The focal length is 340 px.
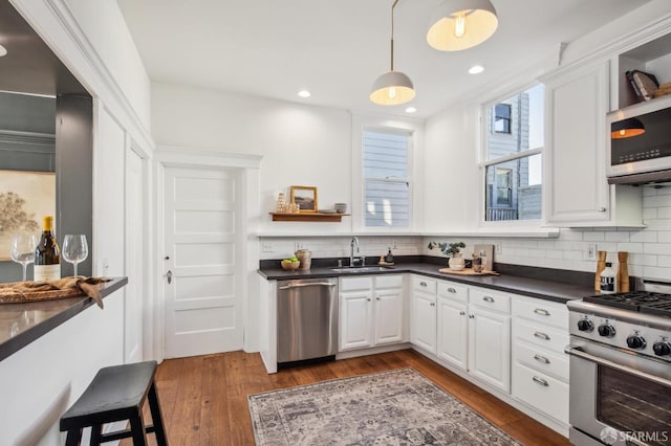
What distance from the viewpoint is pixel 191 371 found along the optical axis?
3328mm

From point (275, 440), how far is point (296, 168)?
9.33 feet

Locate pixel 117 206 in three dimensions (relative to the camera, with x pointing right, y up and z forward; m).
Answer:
(-1.56, 0.12, 2.41)

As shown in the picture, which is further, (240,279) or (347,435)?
(240,279)

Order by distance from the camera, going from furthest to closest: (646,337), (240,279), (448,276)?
(240,279)
(448,276)
(646,337)

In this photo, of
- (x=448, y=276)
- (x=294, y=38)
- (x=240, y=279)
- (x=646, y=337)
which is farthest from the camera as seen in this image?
(x=240, y=279)

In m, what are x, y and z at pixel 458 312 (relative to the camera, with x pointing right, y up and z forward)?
(1.15, -0.84, 3.14)

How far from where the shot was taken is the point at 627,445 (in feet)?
5.97

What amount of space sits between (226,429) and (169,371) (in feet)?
4.29

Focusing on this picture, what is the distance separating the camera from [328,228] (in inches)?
167

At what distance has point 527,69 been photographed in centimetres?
319

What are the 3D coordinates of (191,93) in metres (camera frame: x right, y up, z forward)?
(-1.59, 1.43, 3.72)

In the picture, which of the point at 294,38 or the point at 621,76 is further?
the point at 294,38

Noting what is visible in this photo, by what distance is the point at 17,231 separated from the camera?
2.16m

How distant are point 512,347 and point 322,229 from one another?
238cm

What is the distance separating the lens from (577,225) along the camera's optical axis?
252 centimetres

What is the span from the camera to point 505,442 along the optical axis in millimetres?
2203

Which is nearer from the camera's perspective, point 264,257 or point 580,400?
point 580,400

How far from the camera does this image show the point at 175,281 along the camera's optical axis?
369cm

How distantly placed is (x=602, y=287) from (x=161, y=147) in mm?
4077

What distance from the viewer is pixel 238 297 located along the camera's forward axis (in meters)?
3.92

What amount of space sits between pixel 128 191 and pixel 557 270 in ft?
12.1

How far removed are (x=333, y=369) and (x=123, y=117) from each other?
9.45 feet
